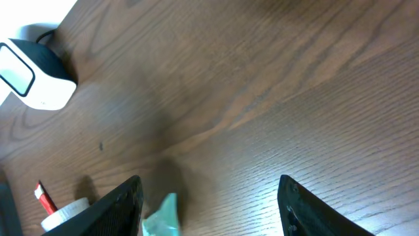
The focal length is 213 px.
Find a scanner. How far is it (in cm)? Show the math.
Location: (36, 75)
Opposite edges: (13, 92), (53, 52)
Size in pixels = √((53 - 13)² + (92 - 52)²) = 57 px
Physical size ≈ 10.4 cm
Distance from the camera = focal length × physical size / size in pixels = 213 × 10.4 / 57 = 38.9 cm
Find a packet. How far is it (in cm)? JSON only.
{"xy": [163, 220], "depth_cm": 32.6}
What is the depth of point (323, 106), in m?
0.229
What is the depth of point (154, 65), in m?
0.328
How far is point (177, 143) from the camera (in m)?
0.321
